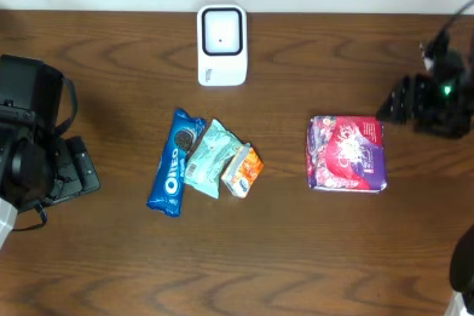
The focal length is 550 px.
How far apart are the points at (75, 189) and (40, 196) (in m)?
0.053
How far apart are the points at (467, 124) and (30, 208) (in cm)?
61.3
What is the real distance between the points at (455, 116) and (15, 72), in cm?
57.5
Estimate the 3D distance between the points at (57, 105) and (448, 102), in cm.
51.9
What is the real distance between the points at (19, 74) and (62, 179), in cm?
13.5
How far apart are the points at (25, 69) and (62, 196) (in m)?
0.163
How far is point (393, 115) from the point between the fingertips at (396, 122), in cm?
9.0
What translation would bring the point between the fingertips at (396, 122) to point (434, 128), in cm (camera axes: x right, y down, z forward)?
2.1, 2.2, -9.0
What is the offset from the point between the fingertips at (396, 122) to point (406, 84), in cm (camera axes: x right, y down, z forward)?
-1.6, -4.3, -8.3
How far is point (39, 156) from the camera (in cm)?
46.7
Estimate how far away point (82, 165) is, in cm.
60.1
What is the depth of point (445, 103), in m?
0.739
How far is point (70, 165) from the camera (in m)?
0.602
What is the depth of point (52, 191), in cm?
56.9
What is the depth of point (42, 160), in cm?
47.6
